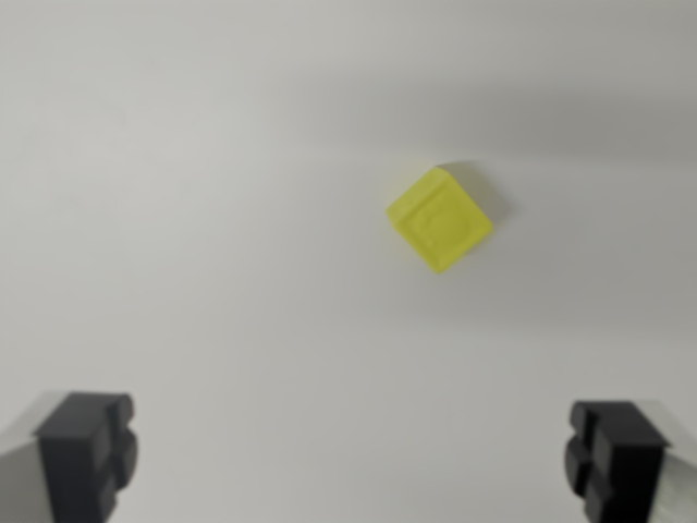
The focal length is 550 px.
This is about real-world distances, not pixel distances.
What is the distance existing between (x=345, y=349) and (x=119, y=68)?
0.935 feet

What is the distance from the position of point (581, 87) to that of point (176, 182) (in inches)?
12.63

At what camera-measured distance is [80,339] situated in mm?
474

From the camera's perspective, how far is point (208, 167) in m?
0.437

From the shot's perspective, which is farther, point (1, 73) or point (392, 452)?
point (392, 452)

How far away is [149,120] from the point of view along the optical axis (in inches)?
16.89

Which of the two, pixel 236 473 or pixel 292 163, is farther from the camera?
pixel 236 473

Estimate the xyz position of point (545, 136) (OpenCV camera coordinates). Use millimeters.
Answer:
(146, -98, 430)

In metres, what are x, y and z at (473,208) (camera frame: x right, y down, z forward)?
(0.083, -0.039, 0.396)

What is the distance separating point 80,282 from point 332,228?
0.707ft

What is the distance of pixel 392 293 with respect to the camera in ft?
1.522

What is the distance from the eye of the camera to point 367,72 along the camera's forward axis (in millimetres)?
418

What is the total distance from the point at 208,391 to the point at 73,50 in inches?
11.53

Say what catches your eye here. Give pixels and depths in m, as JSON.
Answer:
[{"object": "small yellow cube", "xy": [440, 219], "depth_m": 0.399}]

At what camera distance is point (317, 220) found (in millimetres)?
448

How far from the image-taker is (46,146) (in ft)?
1.426

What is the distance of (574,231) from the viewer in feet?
1.472
